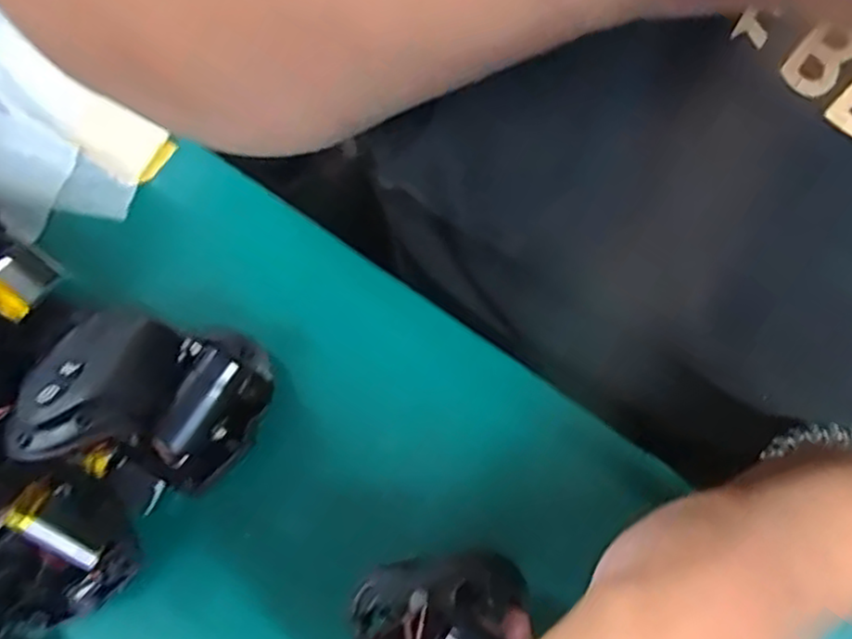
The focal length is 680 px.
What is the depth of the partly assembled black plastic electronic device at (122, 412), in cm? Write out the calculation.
Endpoints: (25, 377), (259, 420)
Real span ~ 8.5 cm
Span in pixels = sqrt((259 - 25)**2 + (420 - 377)**2) = 238 px
Distance = focal length * real span / span in pixels = 680 * 8.5 / 238 = 24.3 cm
